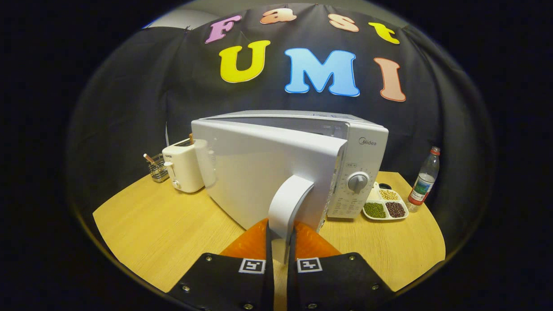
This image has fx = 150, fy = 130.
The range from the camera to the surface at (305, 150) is 10.4 centimetres.
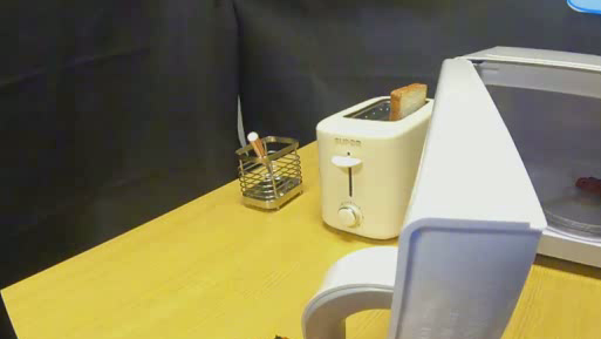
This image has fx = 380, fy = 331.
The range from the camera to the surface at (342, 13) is 83.7 centimetres.
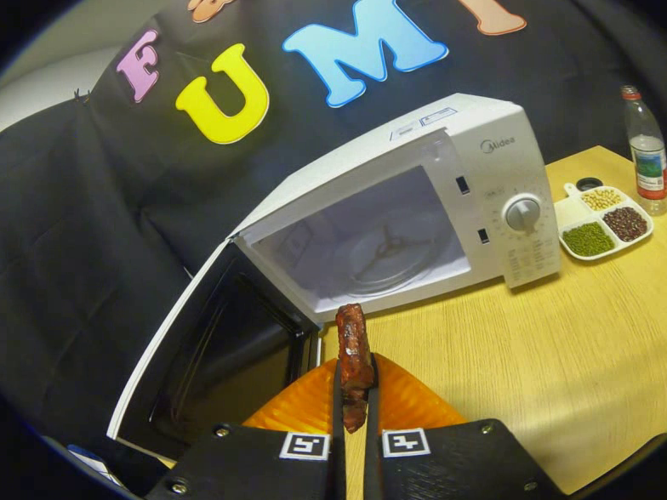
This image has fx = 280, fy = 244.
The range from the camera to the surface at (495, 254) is 27.0 centimetres.
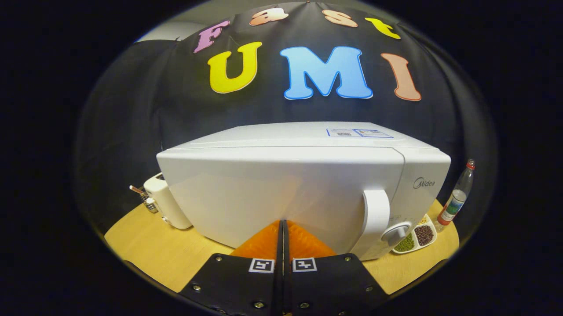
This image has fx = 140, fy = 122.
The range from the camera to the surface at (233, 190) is 13.4 centimetres.
